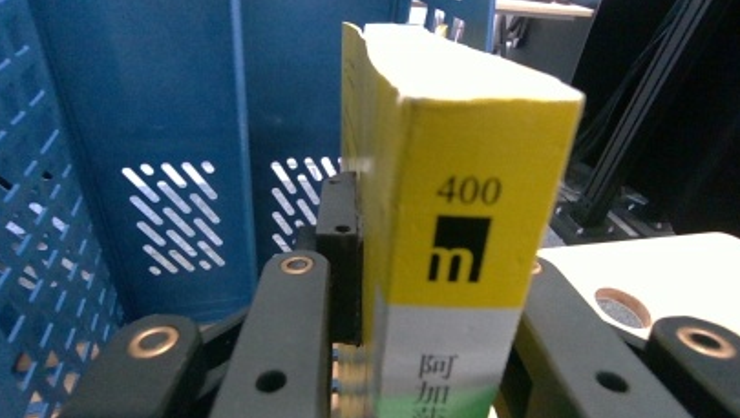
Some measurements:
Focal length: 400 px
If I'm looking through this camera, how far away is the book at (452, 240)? 50 mm
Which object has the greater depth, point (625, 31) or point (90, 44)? point (625, 31)
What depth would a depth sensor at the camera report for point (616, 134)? 1396 mm
